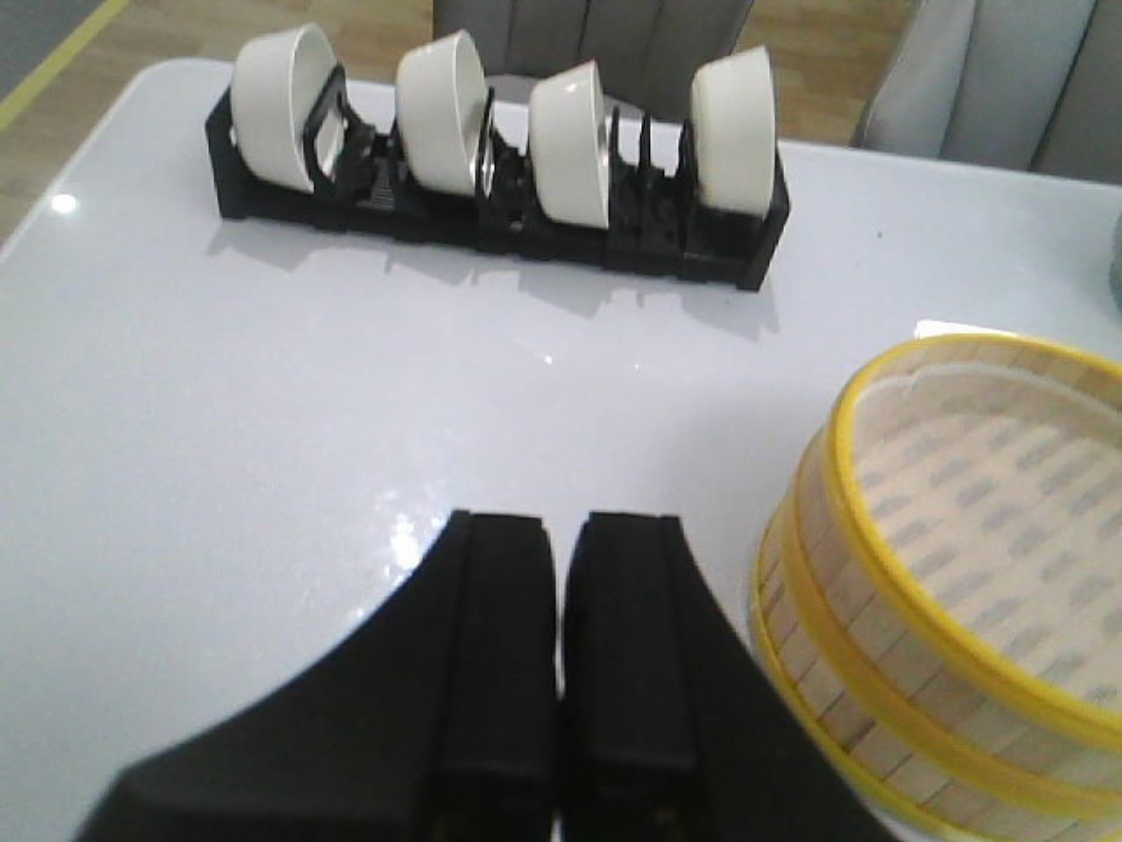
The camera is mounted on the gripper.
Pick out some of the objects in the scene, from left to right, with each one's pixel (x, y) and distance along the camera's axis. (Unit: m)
white cup: [277, 79], 0.571 m
white cup: [440, 85], 0.585 m
white cup: [568, 146], 0.585 m
black dish rack: [658, 223], 0.659 m
white cup: [731, 97], 0.581 m
yellow round basket: [938, 583], 0.378 m
gray chair: [1026, 85], 0.940 m

